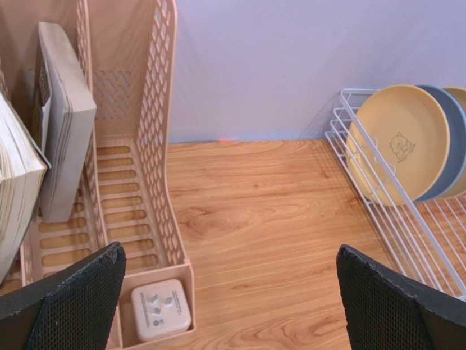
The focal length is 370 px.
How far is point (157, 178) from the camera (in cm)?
48.5
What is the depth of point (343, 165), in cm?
70.9
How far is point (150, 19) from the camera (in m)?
0.426
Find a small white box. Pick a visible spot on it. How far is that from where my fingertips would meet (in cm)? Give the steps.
Where the fingertips would meet: at (229, 252), depth ≈ 14.9 cm
Small white box: at (160, 308), depth ≈ 39.5 cm
Ahead = object depth - fingertip depth = 39.5 - 14.9 = 24.6 cm
Right of the fingertips ≈ -7.6 cm
Down from the fingertips ≈ 9.2 cm
Straight-line distance = √(ahead² + right² + down²) = √(24.6² + (-7.6)² + 9.2²) = 27.3 cm
